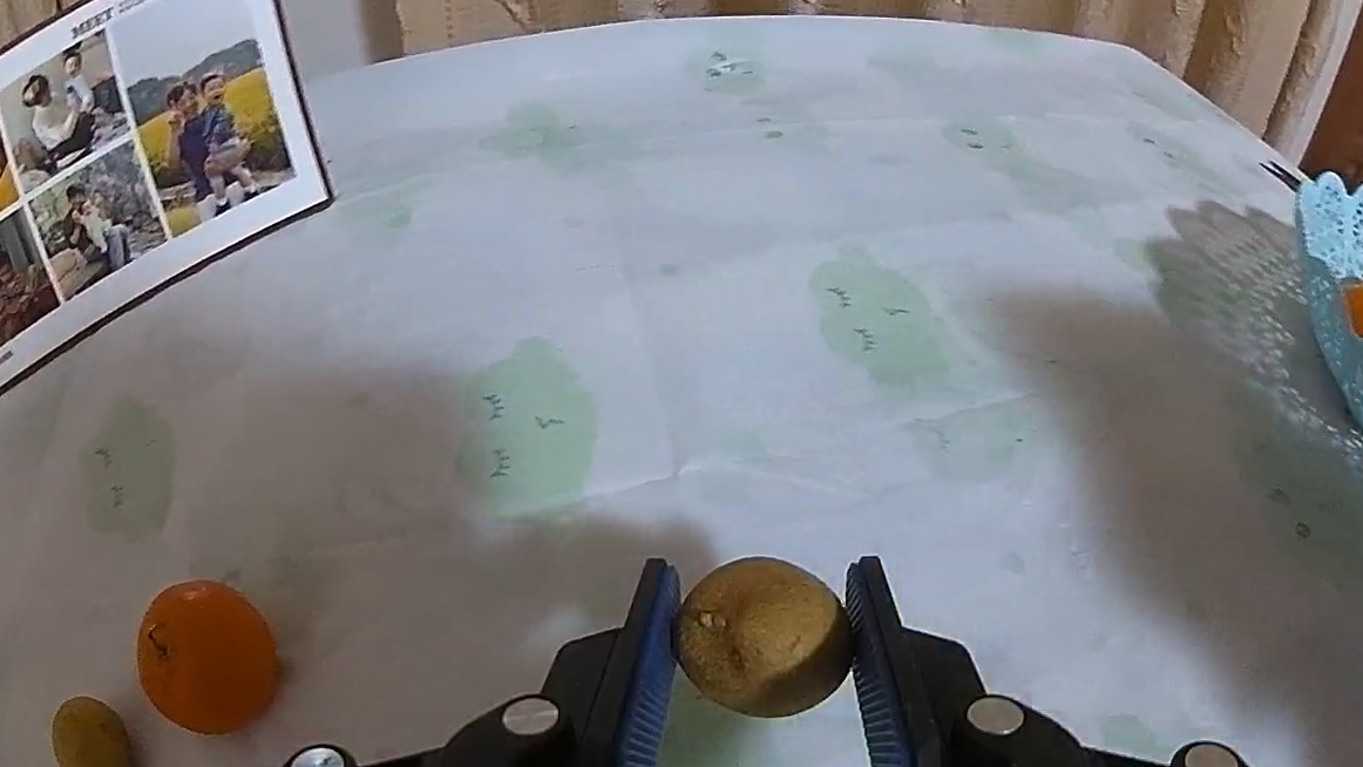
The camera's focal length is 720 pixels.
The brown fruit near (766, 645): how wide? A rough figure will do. 1 in.
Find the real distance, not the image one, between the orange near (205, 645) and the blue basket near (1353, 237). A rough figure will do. 19 in.
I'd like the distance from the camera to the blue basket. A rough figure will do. 11 in.
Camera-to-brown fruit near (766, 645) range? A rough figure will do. 4 in.
